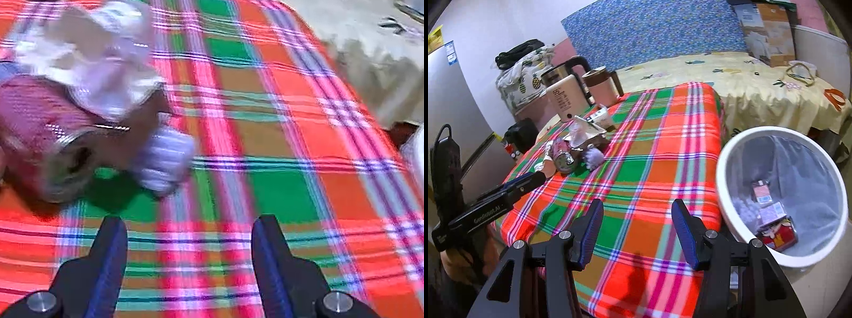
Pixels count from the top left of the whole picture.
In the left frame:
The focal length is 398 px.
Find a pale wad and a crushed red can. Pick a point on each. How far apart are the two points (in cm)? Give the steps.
Pale wad: at (168, 157), depth ~ 23.0 cm
Crushed red can: at (52, 132), depth ~ 19.2 cm
Difference across the image ~ 5.9 cm
Depth difference = 23.0 - 19.2 = 3.8 cm
Total distance = sqrt(difference across the image**2 + depth difference**2) = sqrt(5.9**2 + 3.8**2) = 7.0 cm
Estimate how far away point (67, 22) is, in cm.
25.3
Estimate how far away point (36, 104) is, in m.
0.202
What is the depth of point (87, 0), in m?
0.435
